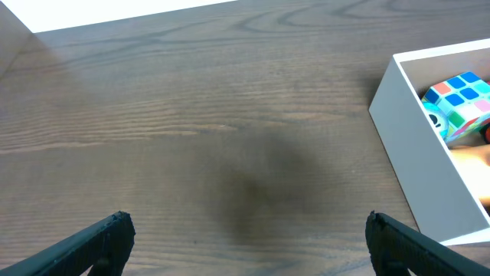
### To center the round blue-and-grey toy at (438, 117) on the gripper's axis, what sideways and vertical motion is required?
Aligning the claw with the round blue-and-grey toy at (438, 117) in the gripper frame takes 8.3 in to the right and 1.1 in down.

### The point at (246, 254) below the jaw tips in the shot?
Yes.

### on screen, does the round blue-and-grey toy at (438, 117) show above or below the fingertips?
The round blue-and-grey toy at (438, 117) appears above the fingertips in the camera image.

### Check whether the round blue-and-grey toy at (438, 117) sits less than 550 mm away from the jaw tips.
yes

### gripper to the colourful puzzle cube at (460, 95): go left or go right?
My answer: right.

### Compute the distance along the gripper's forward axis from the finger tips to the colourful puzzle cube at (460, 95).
The colourful puzzle cube at (460, 95) is 8.0 in ahead.

